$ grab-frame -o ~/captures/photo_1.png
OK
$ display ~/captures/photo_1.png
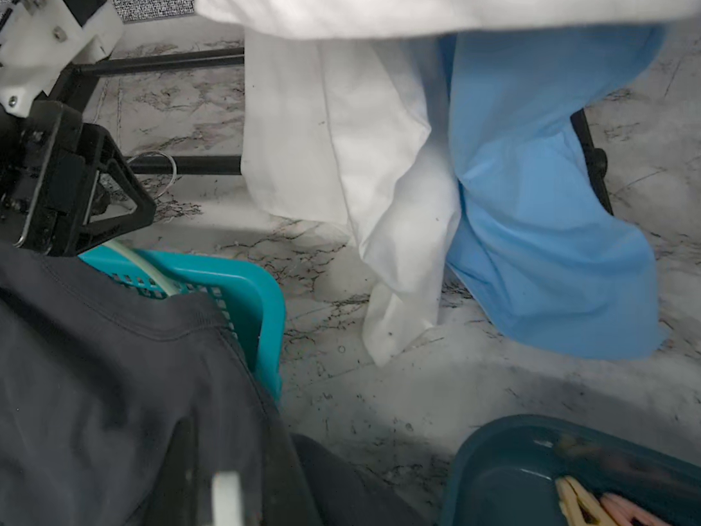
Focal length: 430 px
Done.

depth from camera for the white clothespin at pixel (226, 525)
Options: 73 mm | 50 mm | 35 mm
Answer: 73 mm
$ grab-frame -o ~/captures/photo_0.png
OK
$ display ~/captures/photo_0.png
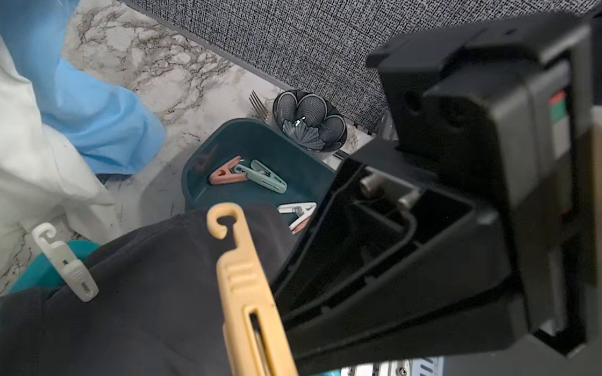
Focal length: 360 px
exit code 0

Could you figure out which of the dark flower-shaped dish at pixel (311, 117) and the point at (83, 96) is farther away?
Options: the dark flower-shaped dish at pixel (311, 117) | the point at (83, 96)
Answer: the dark flower-shaped dish at pixel (311, 117)
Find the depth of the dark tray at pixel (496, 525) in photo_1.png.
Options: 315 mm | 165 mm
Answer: 315 mm
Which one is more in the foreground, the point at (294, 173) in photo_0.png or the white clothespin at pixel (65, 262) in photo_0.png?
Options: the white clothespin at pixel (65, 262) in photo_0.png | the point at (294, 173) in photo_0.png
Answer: the white clothespin at pixel (65, 262) in photo_0.png
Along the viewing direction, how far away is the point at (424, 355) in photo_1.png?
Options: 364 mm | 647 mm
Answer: 364 mm
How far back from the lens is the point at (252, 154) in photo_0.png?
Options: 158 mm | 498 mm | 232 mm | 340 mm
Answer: 498 mm
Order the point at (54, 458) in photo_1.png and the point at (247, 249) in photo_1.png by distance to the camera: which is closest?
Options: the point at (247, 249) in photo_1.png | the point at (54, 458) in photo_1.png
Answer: the point at (54, 458) in photo_1.png
